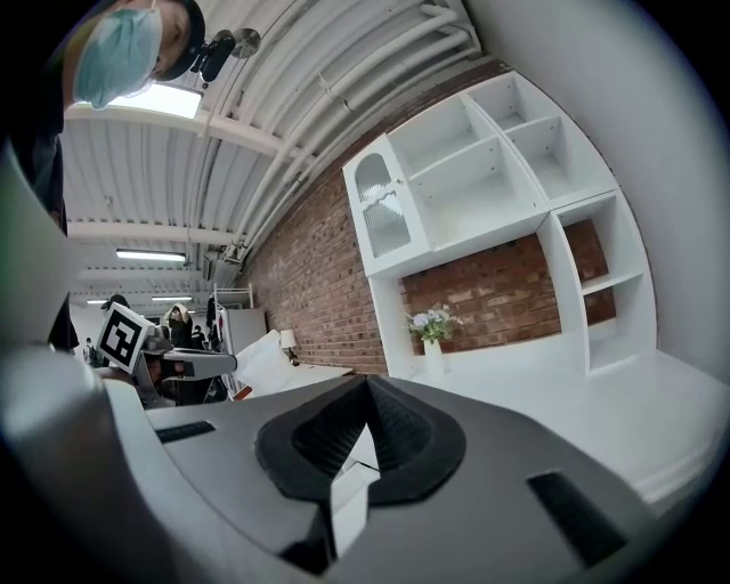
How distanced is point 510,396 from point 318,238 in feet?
5.214

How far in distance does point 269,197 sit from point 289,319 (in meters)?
1.366

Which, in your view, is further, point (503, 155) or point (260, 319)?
point (260, 319)

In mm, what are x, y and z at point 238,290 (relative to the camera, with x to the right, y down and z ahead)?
(-2092, 20, 2442)

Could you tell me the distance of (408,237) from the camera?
0.616 meters

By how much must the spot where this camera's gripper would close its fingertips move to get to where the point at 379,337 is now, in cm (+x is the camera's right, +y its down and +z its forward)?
(9.0, 26.0, 98.3)

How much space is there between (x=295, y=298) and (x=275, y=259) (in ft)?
2.400

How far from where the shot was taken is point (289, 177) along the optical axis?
1376mm

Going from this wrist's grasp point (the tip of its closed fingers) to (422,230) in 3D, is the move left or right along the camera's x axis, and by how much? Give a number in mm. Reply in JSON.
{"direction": "right", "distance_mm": 206}

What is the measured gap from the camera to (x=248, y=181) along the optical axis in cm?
162.1

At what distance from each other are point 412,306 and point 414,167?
78.6 cm

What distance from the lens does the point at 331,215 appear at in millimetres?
1368

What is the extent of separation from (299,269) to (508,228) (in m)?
1.671

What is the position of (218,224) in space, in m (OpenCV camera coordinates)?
(-2.319, -1.019, 2.102)

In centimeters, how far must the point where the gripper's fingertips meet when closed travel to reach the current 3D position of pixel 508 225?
59.6

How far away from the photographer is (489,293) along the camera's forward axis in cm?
69.3

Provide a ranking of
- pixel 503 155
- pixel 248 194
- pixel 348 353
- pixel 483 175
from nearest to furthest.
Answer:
pixel 503 155, pixel 483 175, pixel 348 353, pixel 248 194

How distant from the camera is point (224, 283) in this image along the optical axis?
11.652 ft

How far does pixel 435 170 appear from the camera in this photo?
57.0 cm

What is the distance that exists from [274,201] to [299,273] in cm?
86.5

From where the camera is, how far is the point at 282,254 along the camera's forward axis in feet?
6.313

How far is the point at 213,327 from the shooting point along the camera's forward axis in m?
2.083

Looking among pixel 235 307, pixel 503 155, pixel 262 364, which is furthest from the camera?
pixel 235 307

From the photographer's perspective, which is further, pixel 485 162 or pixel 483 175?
pixel 483 175

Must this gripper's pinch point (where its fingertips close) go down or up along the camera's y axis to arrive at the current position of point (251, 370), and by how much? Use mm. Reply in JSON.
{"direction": "down", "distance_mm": 60}

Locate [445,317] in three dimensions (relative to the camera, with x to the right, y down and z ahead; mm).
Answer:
(323, 117, 662)

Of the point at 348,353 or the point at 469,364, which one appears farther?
the point at 348,353
